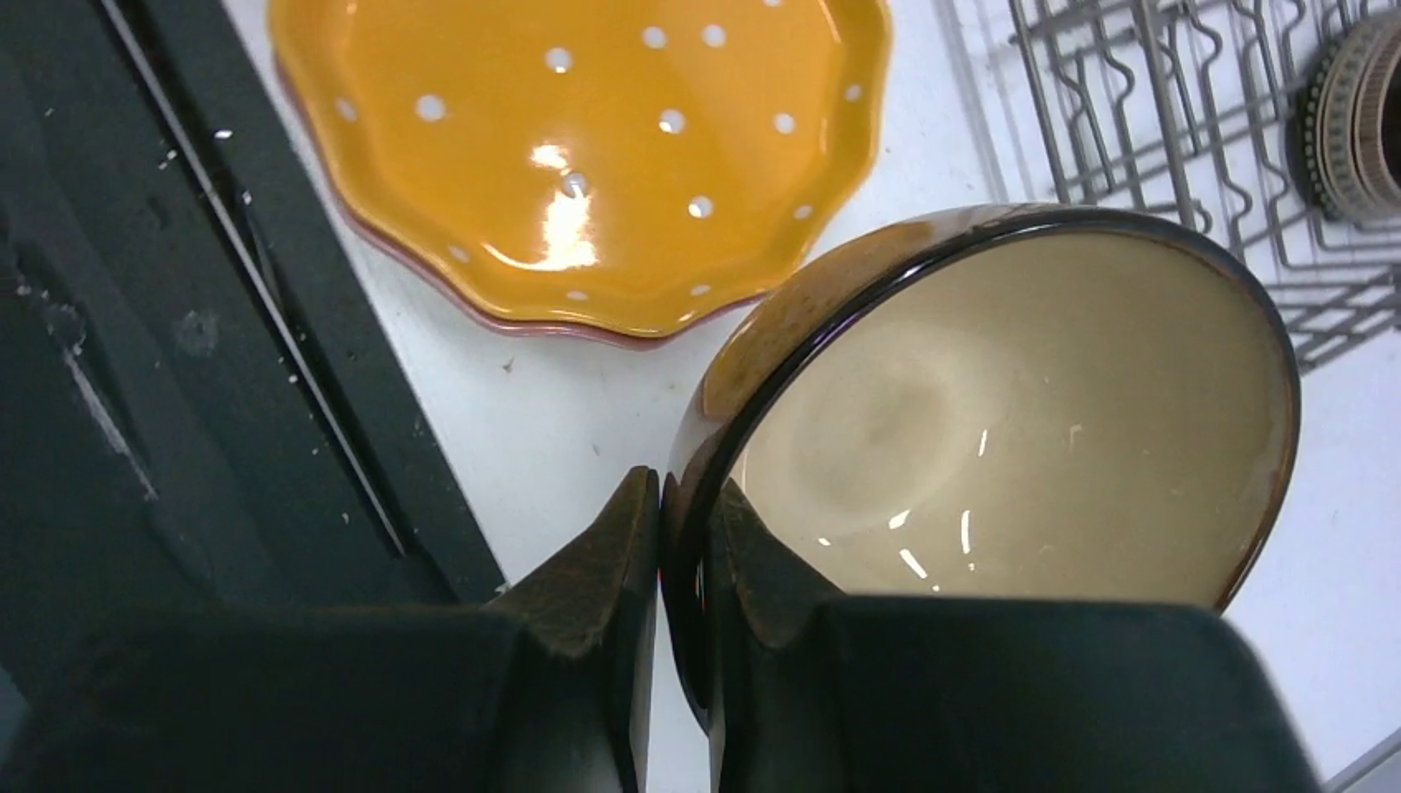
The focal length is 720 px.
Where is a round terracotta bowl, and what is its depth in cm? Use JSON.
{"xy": [995, 412], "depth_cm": 18.1}
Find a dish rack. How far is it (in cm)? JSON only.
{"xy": [1160, 81], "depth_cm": 35.6}
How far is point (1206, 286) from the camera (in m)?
0.127
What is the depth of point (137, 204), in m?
0.250
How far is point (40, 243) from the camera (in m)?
0.243
